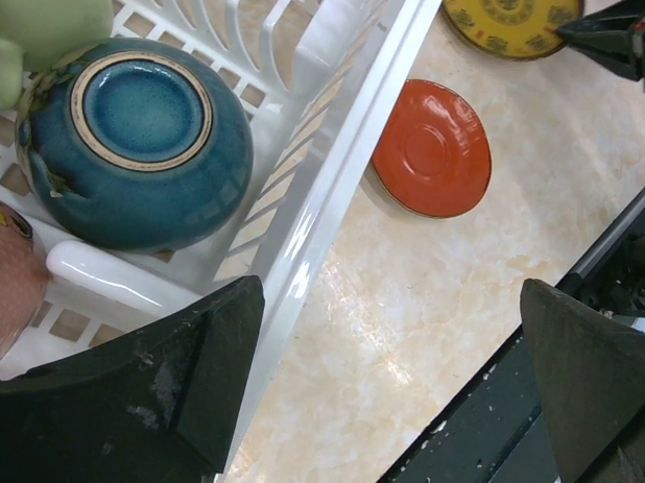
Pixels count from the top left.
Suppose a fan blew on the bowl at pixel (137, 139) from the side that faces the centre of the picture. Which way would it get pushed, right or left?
left
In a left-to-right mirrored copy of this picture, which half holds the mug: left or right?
right
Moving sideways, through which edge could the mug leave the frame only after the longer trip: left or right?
right
